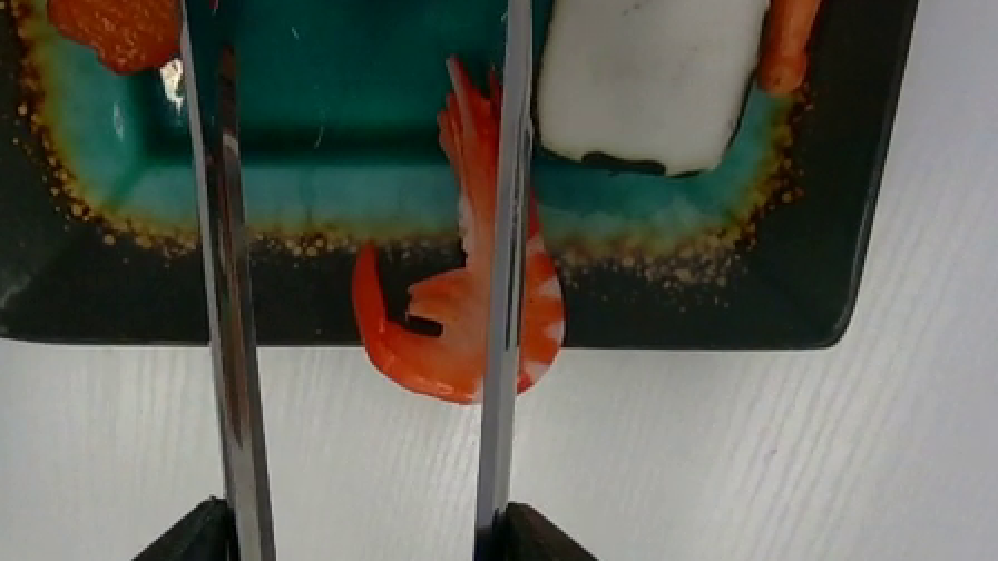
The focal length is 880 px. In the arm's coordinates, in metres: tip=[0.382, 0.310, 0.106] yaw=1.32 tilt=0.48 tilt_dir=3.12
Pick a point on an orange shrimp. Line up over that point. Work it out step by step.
Orange shrimp: pixel (442, 366)
Where the gripper would land: (395, 396)
Gap right in the image ≈ 0.011 m
Gap up in the image ≈ 0.007 m
Image right, in the arm's axes = (cos(yaw), sin(yaw)) = (cos(1.32), sin(1.32)) = (0.248, 0.969)
Image up, in the arm's axes = (-sin(yaw), cos(yaw)) = (-0.969, 0.248)
Move = gap right · image right + gap up · image up = 0.011 · (0.248, 0.969) + 0.007 · (-0.969, 0.248) = (-0.004, 0.012) m
Goal = tip + move = (0.382, 0.310) + (-0.004, 0.012) = (0.378, 0.322) m
Distance to move = √((-0.004)² + 0.012²) = 0.013 m
Lined up to begin with (within 0.02 m)? 0.013 < 0.02, so yes
